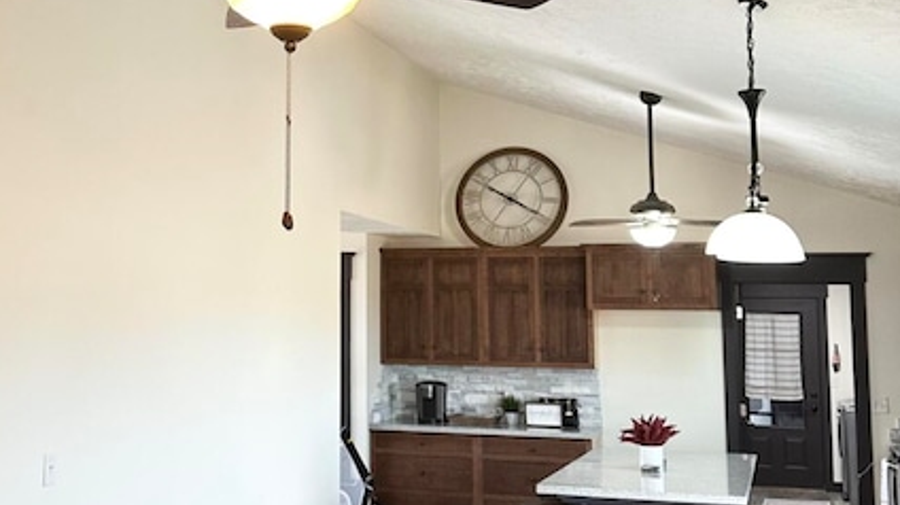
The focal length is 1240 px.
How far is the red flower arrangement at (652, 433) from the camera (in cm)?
621.5
